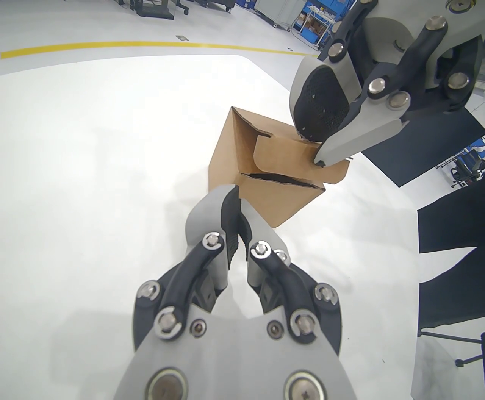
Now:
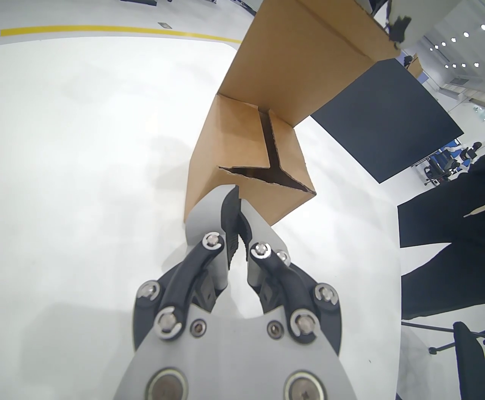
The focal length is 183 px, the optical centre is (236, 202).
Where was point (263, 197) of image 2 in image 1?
[273, 200]
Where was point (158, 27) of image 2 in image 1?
[176, 39]
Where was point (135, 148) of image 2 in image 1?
[157, 157]
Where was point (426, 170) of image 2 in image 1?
[452, 172]
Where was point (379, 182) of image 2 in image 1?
[399, 185]
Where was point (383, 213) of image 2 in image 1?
[402, 217]
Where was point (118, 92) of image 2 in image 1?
[142, 107]
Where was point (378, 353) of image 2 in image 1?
[392, 358]
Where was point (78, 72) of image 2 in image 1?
[107, 90]
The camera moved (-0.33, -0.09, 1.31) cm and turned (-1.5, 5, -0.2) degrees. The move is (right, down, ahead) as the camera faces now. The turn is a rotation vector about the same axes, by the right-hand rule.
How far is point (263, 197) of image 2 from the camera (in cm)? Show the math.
In image 1: (273, 200)
Lens distortion: small
With the camera's turn undone = (273, 200) rotated by (1.5, -5, 0.2) degrees = (257, 195)
Parallax in x = 257 - 263 = -6 px, too small to triangulate
Depth by eye ≈ 13.5 cm
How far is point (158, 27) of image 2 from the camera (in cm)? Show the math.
In image 1: (176, 39)
Lens distortion: too large to triangulate
Depth by eye ≈ 181.2 cm
